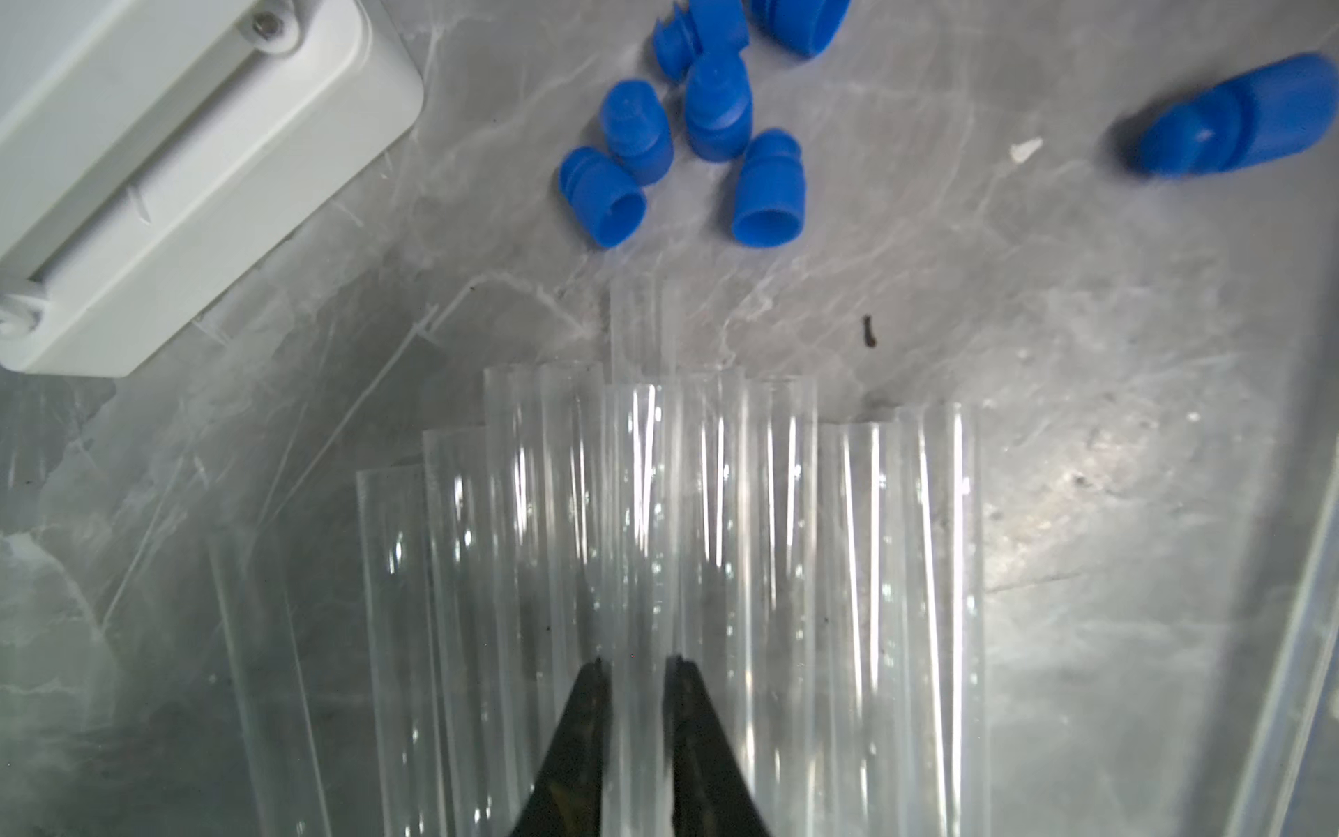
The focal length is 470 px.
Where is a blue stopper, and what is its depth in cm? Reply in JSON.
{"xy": [607, 199], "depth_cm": 10.5}
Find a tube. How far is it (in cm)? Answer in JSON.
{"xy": [392, 515], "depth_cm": 13.3}
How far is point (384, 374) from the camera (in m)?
0.134
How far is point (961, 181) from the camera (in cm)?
10.3
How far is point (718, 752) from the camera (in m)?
0.072
